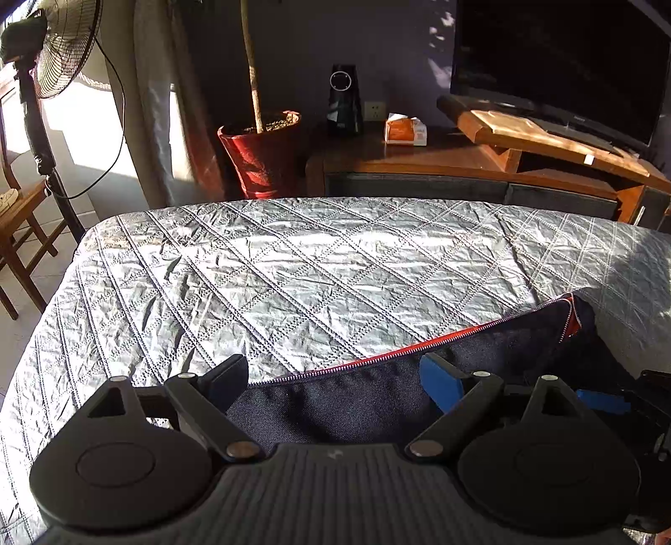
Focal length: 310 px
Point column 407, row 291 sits 31.7cm from the camera.
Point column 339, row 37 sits 86.2cm from the camera.
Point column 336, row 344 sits 27.6cm from the camera.
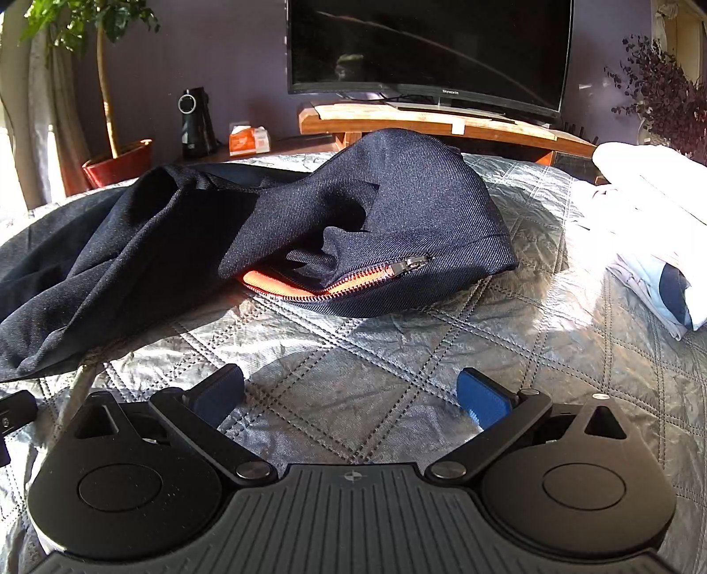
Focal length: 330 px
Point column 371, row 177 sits 22.7cm from the camera.
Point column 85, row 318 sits 13.7cm from the camera.
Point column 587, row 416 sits 6.7cm from the camera.
